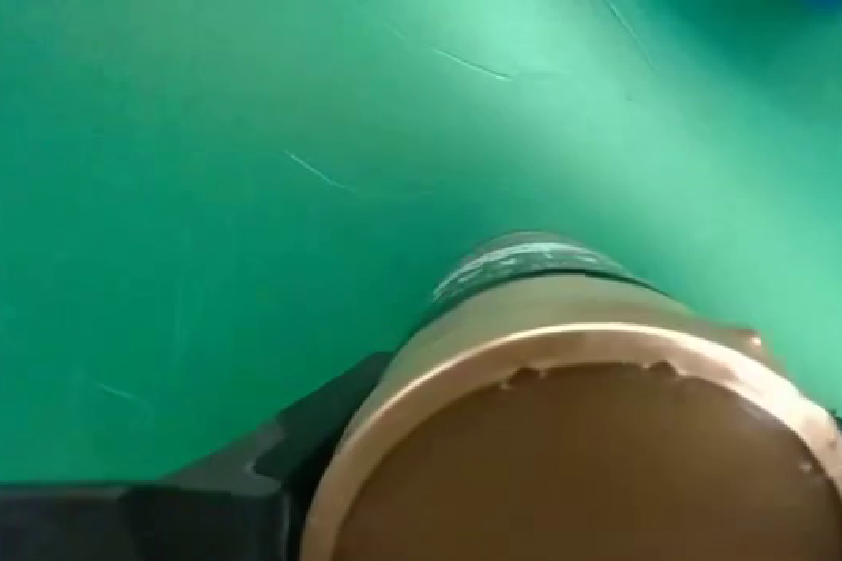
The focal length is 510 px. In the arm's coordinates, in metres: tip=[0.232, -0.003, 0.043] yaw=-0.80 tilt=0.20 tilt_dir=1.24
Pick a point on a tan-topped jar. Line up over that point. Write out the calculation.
Tan-topped jar: at (594, 435)
Going straight down, the gripper lands at: (541, 374)
Gap right in the image: about 0.005 m
Gap up in the image: about 0.011 m (measured parallel to the ground, though from here the point appears below the landing spot)
Image right, in the arm's axes = (cos(yaw), sin(yaw)) = (cos(-0.80), sin(-0.80)) = (0.697, -0.717)
Image up, in the arm's axes = (-sin(yaw), cos(yaw)) = (0.717, 0.697)
Move = gap right * image right + gap up * image up = 0.005 * (0.697, -0.717) + 0.011 * (0.717, 0.697) = (0.011, 0.004) m
Target = tip + move = (0.232, -0.003) + (0.011, 0.004) = (0.243, 0.001) m
Distance to move = sqrt(0.011^2 + 0.004^2) = 0.012 m
Lined up before moving (within 0.02 m)? 0.012 < 0.02, so yes
